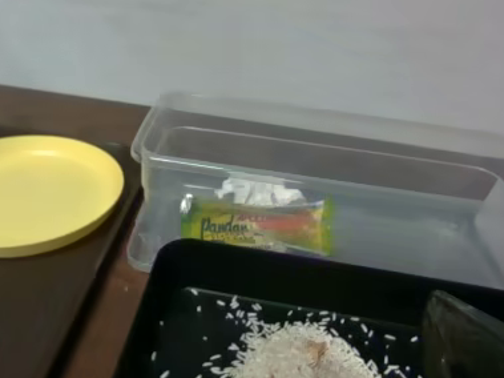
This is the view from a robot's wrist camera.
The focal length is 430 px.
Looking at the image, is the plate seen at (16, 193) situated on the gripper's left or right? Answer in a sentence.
The lateral correction needed for the plate seen at (16, 193) is to the left.
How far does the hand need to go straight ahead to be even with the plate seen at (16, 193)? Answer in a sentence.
The plate seen at (16, 193) lies ahead of the gripper tips, along the gripper axis, by 29 centimeters.
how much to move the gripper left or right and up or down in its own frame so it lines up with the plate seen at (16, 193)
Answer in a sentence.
To center the plate seen at (16, 193) on the tool axis, the gripper moves 17 centimeters to the left and 11 centimeters down.
